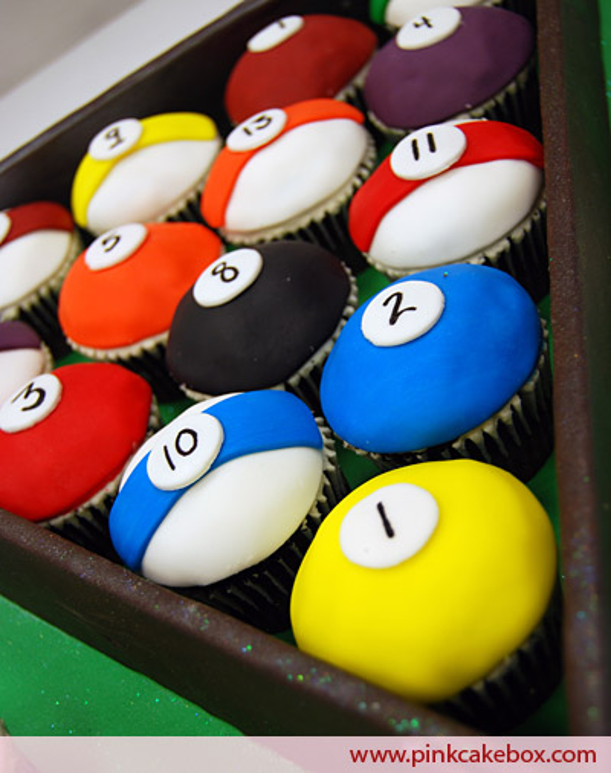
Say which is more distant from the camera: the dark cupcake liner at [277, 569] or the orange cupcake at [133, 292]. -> The orange cupcake.
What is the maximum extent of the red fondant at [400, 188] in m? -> 0.07 meters.
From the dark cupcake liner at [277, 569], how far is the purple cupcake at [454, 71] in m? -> 0.20 meters.
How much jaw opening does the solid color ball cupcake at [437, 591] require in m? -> 0.07 meters.
